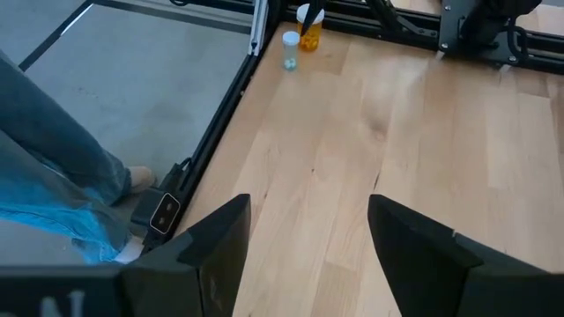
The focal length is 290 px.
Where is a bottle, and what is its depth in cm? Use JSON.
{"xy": [291, 36], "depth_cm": 44.6}
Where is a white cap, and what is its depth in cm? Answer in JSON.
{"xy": [298, 13], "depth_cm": 46.5}
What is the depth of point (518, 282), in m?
0.04
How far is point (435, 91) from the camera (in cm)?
46.6
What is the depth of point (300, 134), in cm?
43.3
